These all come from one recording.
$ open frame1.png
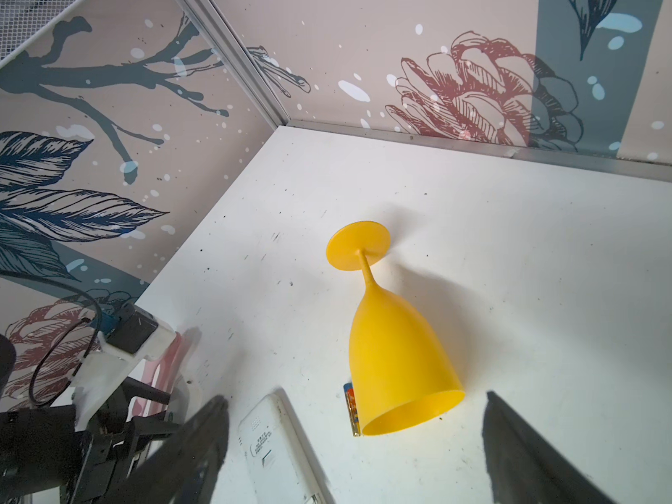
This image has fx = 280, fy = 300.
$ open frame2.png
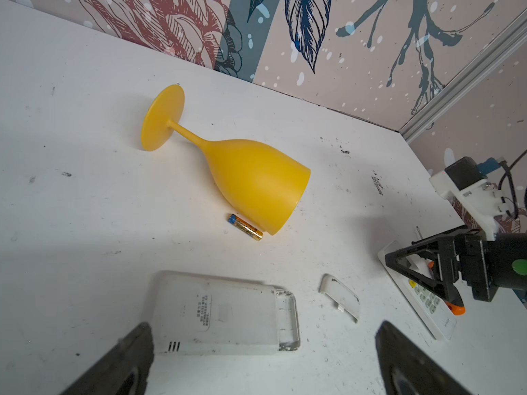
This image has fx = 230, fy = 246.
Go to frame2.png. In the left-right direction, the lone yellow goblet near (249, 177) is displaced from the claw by 0.01 m to the left.
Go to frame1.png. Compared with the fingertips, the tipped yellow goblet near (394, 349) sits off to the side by 0.03 m to the right.
